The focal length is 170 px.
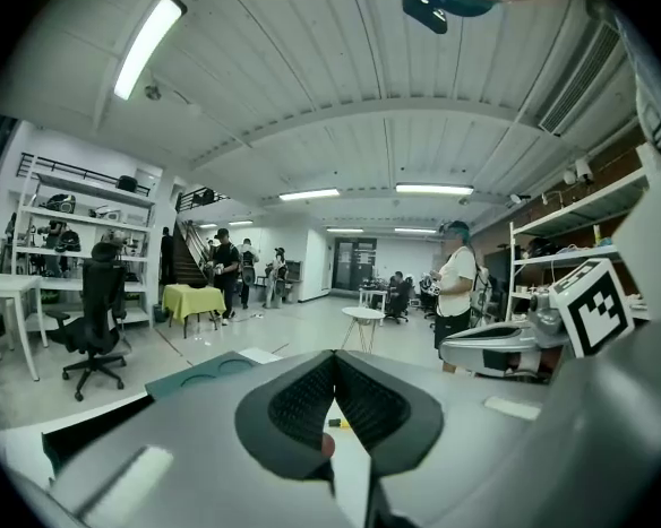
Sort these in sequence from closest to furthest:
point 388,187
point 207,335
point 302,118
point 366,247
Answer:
point 302,118, point 207,335, point 388,187, point 366,247

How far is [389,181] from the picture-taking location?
2.94m

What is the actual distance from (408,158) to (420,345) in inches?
119.19

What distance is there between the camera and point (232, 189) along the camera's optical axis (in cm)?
343.7

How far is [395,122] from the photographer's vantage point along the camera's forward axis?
63.15 inches

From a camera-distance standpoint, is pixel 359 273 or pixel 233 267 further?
pixel 359 273

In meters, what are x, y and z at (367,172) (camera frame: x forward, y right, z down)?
(2.768, 0.640, -1.622)

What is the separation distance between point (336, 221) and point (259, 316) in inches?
143.79

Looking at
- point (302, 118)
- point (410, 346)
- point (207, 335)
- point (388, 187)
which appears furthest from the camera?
point (388, 187)

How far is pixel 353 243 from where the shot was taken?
5.39 m

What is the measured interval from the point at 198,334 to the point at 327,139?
3291 millimetres

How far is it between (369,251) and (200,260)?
569.6cm

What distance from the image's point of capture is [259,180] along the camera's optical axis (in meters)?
3.27

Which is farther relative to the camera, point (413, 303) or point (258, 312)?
point (413, 303)

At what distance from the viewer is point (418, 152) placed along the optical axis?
202.7 centimetres

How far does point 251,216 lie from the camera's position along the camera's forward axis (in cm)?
542.5

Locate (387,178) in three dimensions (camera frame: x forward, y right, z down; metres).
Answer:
(2.859, 1.040, -1.589)

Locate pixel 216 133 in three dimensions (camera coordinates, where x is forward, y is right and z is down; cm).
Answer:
(184.0, -163.0, -187.5)

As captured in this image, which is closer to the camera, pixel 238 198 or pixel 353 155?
pixel 353 155

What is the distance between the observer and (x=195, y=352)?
155.5 centimetres

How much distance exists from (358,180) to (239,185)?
2669 mm

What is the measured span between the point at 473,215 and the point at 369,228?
2978mm

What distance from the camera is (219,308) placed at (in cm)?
224.8
